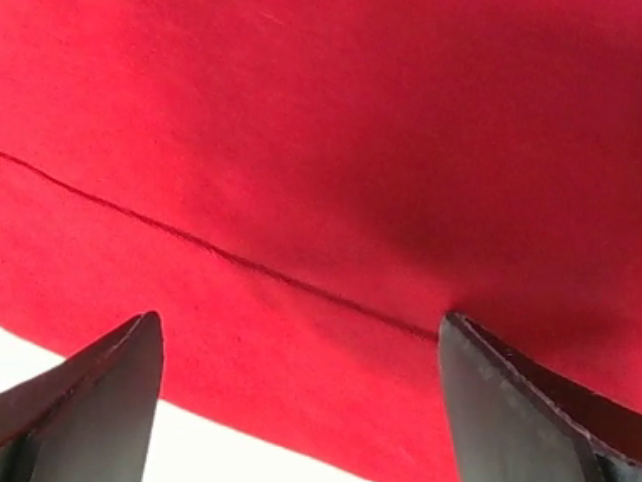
closer to camera (the spot at pixel (7, 383) vs the spot at pixel (521, 51)): The spot at pixel (521, 51).
estimated depth of the spot at pixel (162, 160): 157 millimetres.
the spot at pixel (555, 128) camera distance: 119 millimetres.
